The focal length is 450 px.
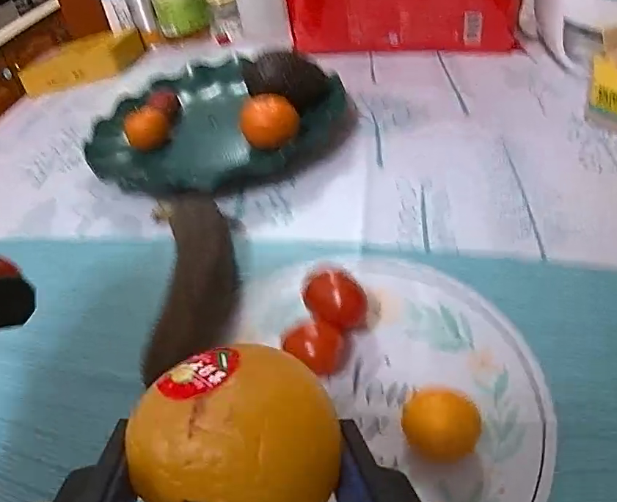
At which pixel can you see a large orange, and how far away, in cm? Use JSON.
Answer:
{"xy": [232, 446], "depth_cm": 8.3}

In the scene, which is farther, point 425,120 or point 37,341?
point 425,120

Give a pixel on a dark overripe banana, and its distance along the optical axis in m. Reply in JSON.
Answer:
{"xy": [194, 277], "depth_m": 0.230}

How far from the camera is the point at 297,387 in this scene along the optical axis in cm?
9.7

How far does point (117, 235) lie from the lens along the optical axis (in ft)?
1.021

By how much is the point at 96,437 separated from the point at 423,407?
164mm

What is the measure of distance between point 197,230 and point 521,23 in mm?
607

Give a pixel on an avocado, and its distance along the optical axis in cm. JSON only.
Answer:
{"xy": [282, 75], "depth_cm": 37.0}

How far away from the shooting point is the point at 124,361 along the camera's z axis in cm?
23.4

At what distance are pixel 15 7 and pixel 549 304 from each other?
200.2 cm

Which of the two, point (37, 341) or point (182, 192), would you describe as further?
point (182, 192)

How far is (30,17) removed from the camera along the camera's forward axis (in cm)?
138.0

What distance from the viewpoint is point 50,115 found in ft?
1.690

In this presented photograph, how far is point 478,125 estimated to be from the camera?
37.8 cm

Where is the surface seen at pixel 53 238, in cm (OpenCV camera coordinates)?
(-20.3, -1.5, 32.0)

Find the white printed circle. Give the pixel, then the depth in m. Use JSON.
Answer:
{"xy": [521, 387], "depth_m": 0.204}

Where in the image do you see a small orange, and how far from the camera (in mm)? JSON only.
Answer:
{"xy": [442, 424], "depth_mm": 170}

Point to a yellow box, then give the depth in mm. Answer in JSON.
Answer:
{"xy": [81, 64], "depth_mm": 555}

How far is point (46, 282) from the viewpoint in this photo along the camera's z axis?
11.26 inches

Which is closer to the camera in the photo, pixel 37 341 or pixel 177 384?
pixel 177 384

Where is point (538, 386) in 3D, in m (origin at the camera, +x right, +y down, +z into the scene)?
(0.121, 0.064, 0.203)

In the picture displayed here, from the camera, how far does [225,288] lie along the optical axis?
24.1 cm

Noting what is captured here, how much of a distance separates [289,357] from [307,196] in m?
0.225
